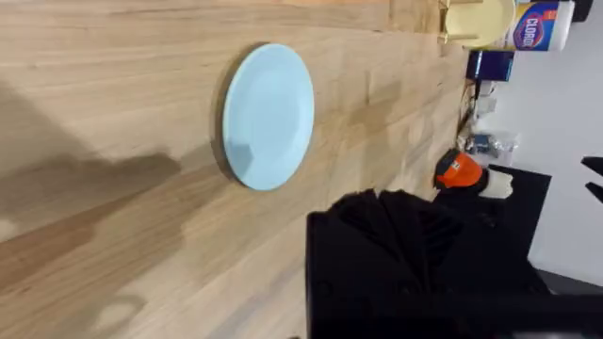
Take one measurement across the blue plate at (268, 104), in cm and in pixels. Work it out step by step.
Real span ≈ 11.5 cm
Edges: (268, 44), (268, 189)
Span in pixels = 189 - 44 = 145 px
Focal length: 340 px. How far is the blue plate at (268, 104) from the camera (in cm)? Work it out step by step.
Depth = focal length · real span / span in pixels = 340 · 11.5 / 145 = 27.0 cm
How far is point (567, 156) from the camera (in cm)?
221.0
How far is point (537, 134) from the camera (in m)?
2.285
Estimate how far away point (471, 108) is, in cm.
226.2
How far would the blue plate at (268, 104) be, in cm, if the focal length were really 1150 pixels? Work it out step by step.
Depth = focal length · real span / span in pixels = 1150 · 11.5 / 145 = 91.2 cm
